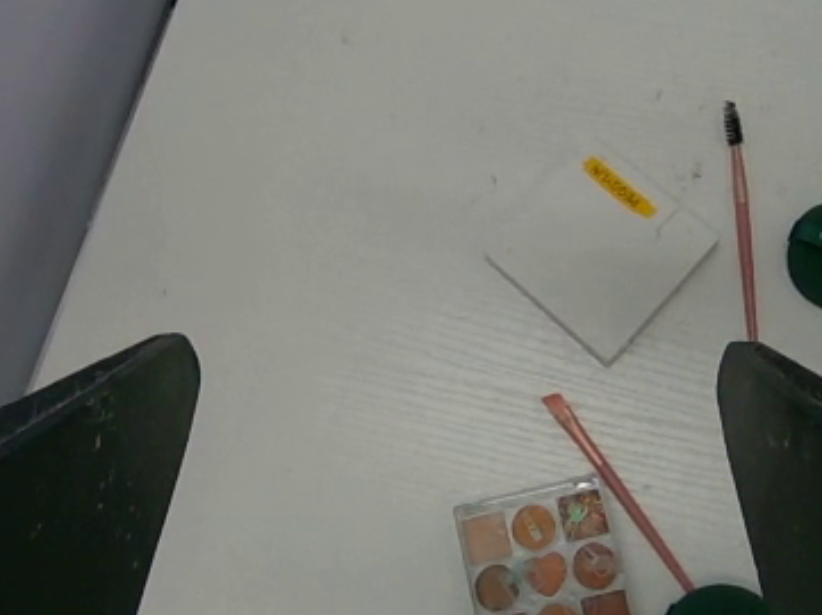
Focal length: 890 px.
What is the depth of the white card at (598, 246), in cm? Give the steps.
Real span ≈ 7.7 cm
Endpoints: (536, 192), (663, 303)
Apparent span = √((663 - 536)² + (303 - 192)²) = 169 px
Depth = focal length × real span / apparent span = 890 × 7.7 / 169 = 40.6 cm
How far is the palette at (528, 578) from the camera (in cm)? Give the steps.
Real span ≈ 6.4 cm
Endpoints: (471, 591), (620, 558)
Apparent span = √((620 - 471)² + (591 - 558)²) = 153 px
Depth = focal length × real span / apparent span = 890 × 6.4 / 153 = 37.2 cm
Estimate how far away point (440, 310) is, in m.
0.413
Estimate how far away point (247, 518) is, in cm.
39.7
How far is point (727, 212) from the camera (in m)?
0.410
